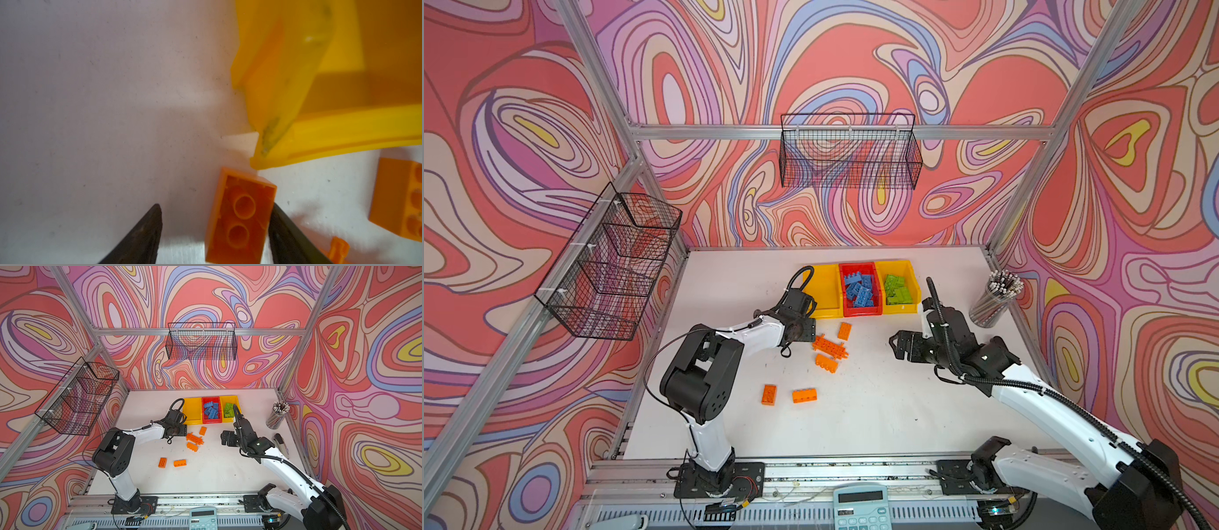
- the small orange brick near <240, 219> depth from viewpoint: 3.5 inches
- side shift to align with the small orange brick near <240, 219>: Right 0.7 inches
